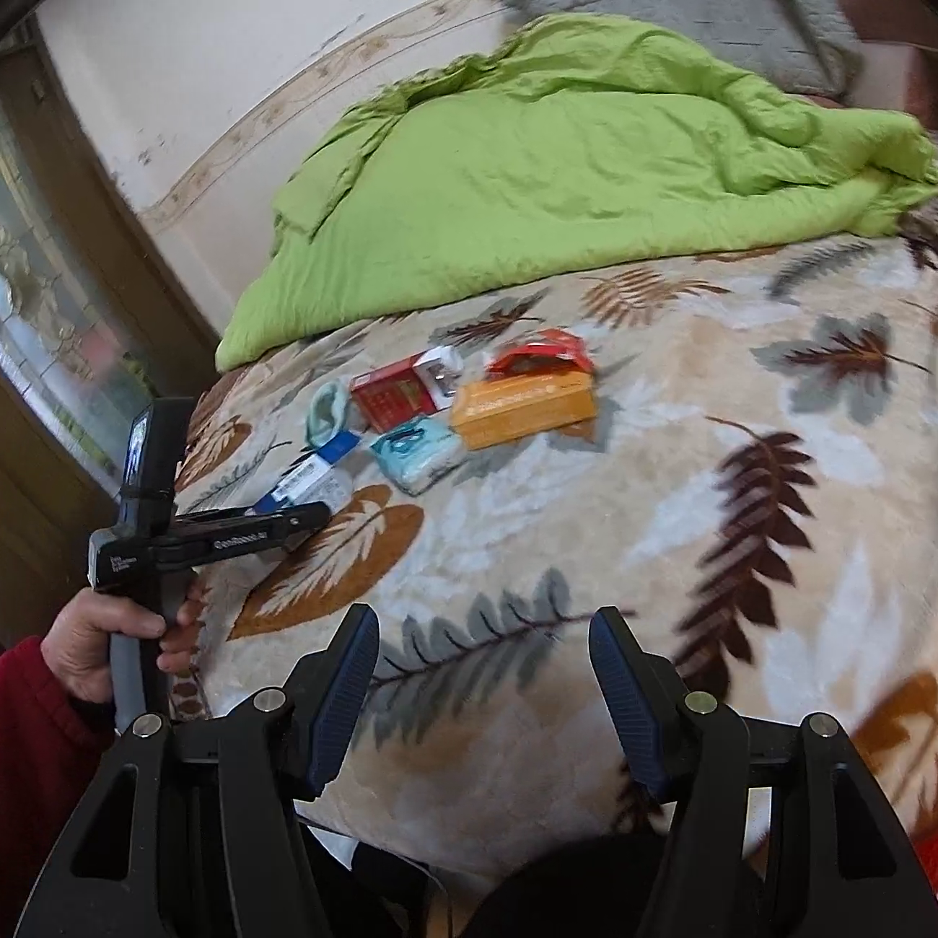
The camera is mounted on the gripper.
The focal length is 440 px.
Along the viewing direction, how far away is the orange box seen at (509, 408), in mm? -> approx. 301 millimetres
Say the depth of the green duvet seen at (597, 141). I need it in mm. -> approx. 459 millimetres
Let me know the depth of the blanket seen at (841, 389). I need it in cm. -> approx. 21.7 centimetres
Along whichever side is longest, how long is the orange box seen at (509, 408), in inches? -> approx. 4.0 inches
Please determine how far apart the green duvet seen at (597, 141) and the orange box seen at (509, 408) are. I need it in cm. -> approx. 49.1 centimetres
